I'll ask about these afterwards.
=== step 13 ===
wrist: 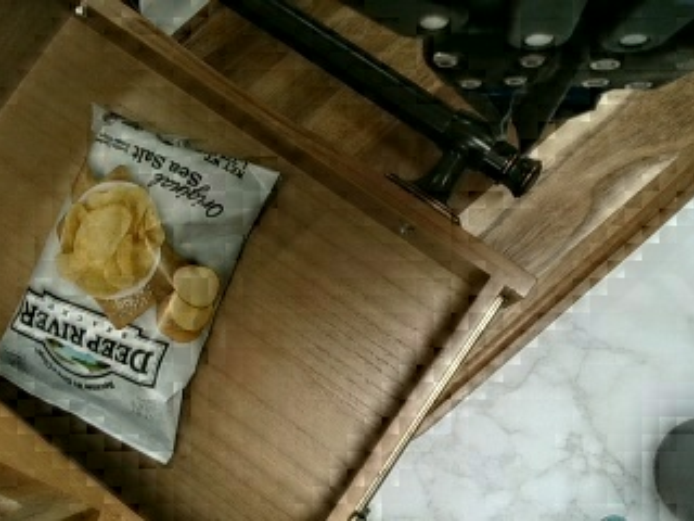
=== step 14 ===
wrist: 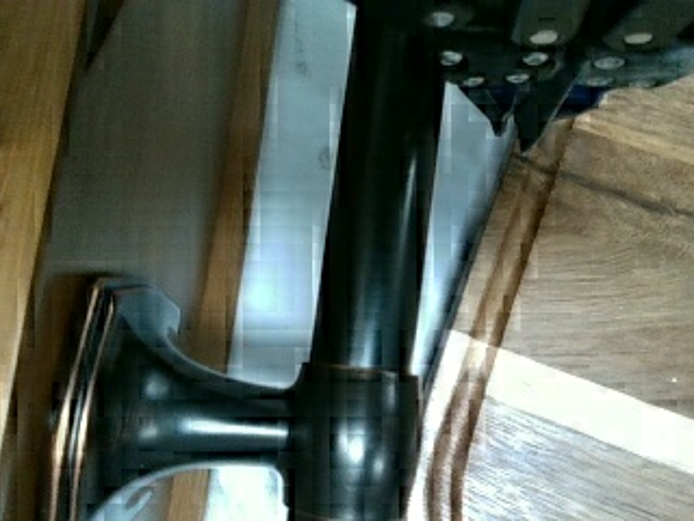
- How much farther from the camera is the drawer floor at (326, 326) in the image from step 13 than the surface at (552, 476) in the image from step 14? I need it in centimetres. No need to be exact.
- 23 cm
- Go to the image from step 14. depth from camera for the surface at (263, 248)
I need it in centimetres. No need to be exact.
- 21 cm
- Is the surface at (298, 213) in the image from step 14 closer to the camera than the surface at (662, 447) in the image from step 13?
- yes
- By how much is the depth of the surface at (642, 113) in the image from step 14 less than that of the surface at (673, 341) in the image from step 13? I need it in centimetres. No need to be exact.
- 22 cm
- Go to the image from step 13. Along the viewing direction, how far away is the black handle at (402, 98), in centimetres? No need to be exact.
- 38 cm
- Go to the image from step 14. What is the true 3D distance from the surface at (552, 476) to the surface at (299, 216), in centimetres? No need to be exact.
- 11 cm
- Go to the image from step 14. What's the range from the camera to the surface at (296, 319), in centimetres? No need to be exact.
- 21 cm
